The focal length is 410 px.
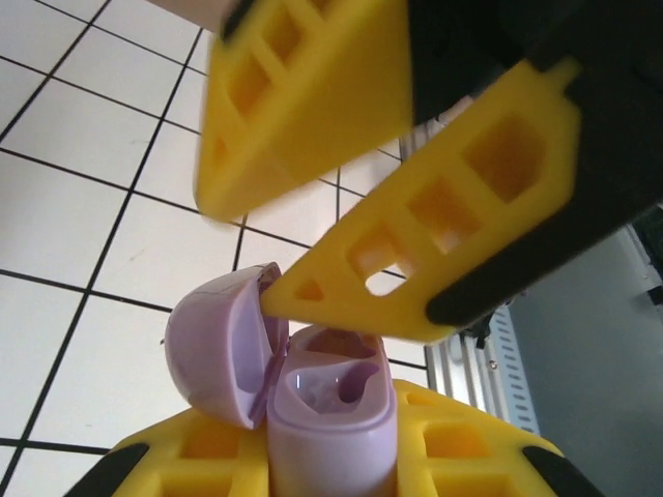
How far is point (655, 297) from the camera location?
72.3 cm

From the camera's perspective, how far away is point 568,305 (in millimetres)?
575

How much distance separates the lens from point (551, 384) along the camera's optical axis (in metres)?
0.47

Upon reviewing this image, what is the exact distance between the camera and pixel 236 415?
6.1 centimetres

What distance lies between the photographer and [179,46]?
18.89 inches

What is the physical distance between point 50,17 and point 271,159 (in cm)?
47.3

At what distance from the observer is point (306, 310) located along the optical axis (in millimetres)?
75

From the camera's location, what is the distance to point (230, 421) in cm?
6.3

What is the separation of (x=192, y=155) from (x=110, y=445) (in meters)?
0.26

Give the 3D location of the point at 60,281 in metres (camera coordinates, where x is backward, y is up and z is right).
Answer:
(-0.285, -0.021, -0.189)

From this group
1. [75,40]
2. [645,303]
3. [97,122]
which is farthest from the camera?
[645,303]

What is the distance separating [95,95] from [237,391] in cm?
42.0

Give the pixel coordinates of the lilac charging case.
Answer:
(335, 414)

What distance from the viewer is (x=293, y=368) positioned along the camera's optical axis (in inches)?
2.82

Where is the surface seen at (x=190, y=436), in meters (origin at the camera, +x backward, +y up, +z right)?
(-0.066, -0.030, -0.022)

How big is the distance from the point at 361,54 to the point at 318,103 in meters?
0.01

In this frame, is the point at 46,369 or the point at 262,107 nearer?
the point at 262,107

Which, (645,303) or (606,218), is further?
(645,303)
